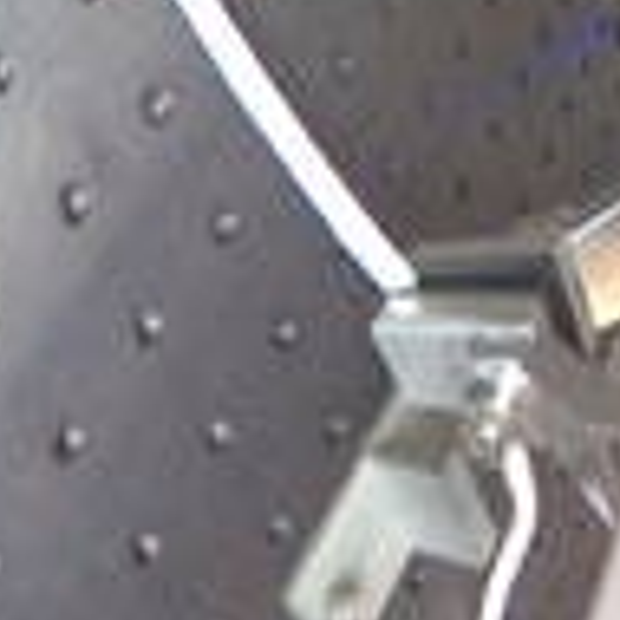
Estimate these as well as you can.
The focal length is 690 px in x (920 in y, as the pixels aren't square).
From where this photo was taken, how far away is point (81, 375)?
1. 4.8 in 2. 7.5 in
1.
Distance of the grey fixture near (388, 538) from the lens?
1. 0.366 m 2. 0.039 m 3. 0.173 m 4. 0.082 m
3.
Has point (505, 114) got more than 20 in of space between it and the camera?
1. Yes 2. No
2.
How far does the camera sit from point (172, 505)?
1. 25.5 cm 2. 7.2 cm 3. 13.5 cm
3.
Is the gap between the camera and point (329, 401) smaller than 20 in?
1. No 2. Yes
2.
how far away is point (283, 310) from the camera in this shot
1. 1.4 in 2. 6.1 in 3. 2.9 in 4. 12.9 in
2.
